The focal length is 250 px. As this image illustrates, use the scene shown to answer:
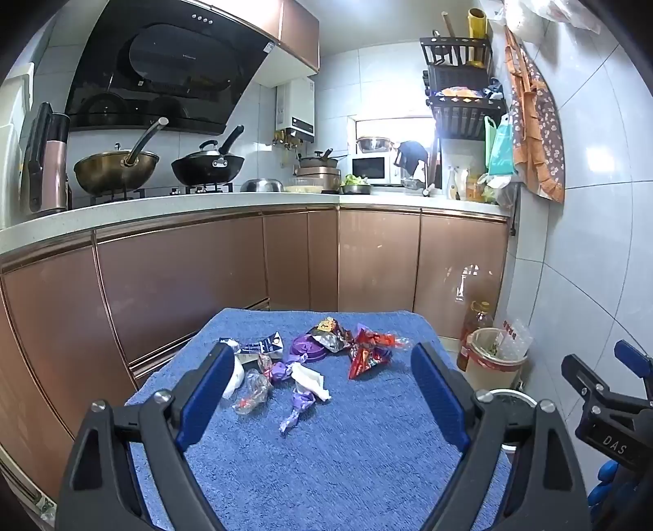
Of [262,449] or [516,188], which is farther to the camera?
[516,188]

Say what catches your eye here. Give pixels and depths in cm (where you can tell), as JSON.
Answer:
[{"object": "brass wok", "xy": [116, 168]}, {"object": "apron", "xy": [535, 123]}, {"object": "black wok", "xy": [208, 166], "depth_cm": 80.9}, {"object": "white microwave", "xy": [369, 168], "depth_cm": 170.7}]

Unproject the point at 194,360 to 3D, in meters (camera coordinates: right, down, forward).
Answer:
(-0.271, 0.180, 0.459)

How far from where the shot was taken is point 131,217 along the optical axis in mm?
427

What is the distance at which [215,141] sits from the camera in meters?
0.883

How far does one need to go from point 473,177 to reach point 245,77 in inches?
58.43

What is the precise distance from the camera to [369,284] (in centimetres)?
137.0

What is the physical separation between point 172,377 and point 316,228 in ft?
3.044

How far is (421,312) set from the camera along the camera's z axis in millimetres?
1260

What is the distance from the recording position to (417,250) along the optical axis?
1.195 m

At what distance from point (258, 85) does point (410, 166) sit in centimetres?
117.1

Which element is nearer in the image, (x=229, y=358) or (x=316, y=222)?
(x=229, y=358)

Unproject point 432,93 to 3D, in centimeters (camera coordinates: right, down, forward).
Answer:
(57.5, -94.6, 96.4)

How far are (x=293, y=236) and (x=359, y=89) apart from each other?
1488 mm

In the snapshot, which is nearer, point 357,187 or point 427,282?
point 427,282

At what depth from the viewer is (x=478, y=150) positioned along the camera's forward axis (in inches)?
51.74

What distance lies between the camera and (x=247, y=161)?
4.673ft

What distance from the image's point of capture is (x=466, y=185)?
4.570ft
